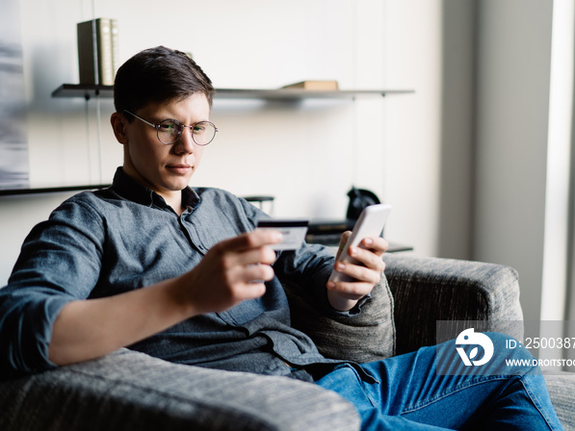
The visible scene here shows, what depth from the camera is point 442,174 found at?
117 inches

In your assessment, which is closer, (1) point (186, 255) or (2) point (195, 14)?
(1) point (186, 255)

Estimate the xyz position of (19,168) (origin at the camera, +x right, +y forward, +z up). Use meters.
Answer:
(-0.93, 1.99, 0.16)

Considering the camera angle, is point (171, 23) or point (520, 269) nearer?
point (171, 23)

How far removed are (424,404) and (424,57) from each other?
2.04m

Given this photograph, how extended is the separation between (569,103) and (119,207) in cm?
211

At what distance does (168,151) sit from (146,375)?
0.58 meters

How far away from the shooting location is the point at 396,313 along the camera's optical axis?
62.8 inches

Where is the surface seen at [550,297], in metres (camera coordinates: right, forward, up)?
(1.18, 2.59, -0.37)

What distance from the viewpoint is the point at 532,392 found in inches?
45.5

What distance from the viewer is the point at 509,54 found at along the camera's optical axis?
9.02 feet

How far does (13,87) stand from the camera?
196 cm

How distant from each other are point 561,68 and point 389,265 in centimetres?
145

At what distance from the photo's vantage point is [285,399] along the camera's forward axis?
727 millimetres

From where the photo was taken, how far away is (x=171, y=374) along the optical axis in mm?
828

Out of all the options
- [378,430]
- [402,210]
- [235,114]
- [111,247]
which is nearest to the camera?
[378,430]

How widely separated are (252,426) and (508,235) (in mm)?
2421

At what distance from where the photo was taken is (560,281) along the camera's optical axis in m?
2.60

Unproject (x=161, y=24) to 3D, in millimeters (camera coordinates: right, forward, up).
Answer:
(-490, 2228, 742)

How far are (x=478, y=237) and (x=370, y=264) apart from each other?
204 centimetres

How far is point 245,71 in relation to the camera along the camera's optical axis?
242 centimetres

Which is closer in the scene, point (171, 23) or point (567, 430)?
point (567, 430)

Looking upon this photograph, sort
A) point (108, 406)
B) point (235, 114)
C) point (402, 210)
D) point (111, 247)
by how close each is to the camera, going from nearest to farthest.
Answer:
point (108, 406) < point (111, 247) < point (235, 114) < point (402, 210)
